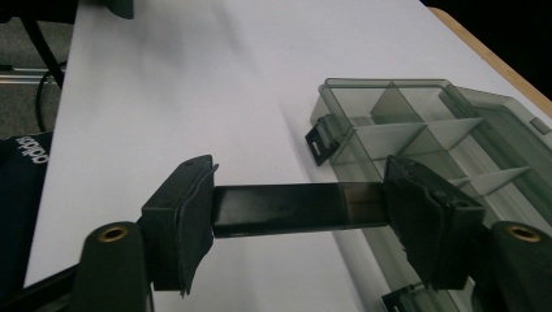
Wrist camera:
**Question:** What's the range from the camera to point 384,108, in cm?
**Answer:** About 23.9cm from the camera.

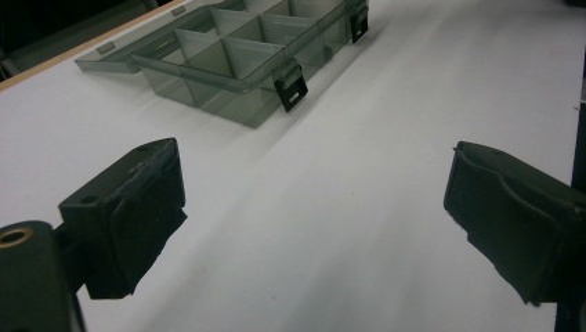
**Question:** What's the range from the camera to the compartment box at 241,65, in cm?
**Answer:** About 24.7cm from the camera.

